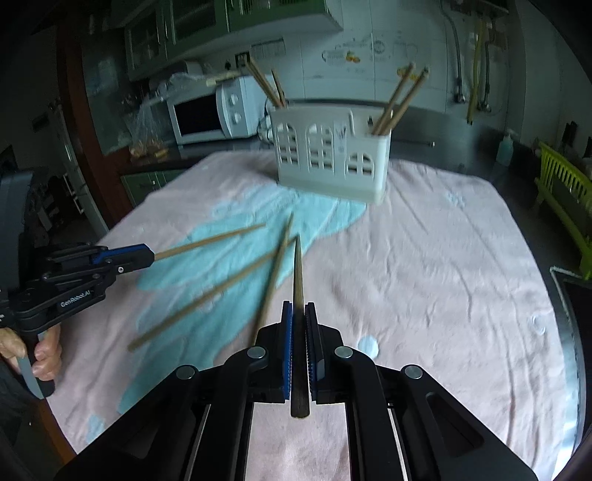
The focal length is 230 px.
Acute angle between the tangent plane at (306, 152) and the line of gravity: 1 deg
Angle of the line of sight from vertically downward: 50 deg
